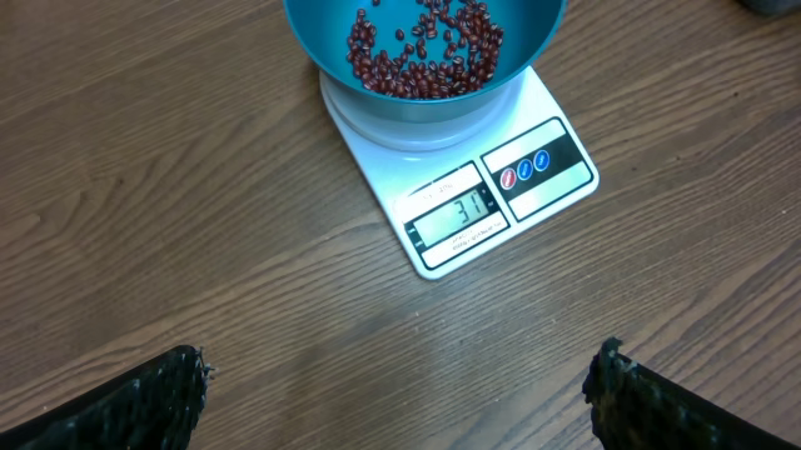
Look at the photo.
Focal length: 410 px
To line up with the white scale at (473, 175), the gripper must shift right.
The forward offset of the white scale at (473, 175) from the gripper's fingertips along the gripper's axis is 8 in.
